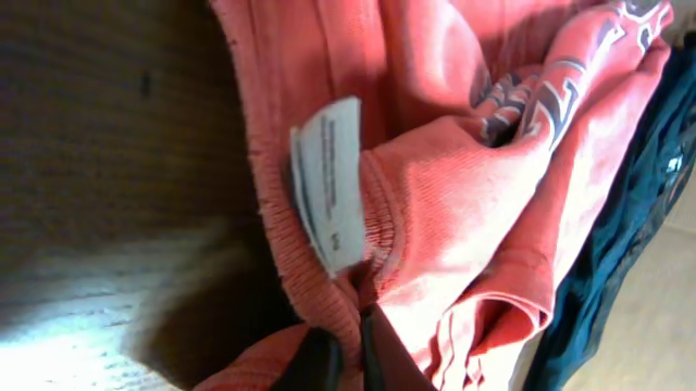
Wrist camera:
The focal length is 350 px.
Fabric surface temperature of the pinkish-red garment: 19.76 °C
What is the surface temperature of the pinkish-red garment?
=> 19.76 °C
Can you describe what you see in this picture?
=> A crumpled pinkish-red garment with a white tag and dark, white-edged lettering lies on a dark wooden surface, with dark blue fabric beside it and dark gripper tips at the bottom edge.
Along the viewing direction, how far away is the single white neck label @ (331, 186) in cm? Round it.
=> about 8 cm
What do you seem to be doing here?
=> I seem to be handling a piece of clothing, perhaps to fold or sort it.
